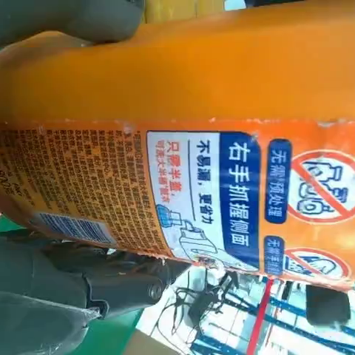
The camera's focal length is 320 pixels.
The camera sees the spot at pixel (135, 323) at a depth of 27.2 in.
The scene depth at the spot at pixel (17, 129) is 3.9 in.
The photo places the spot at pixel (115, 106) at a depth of 3.6 in.
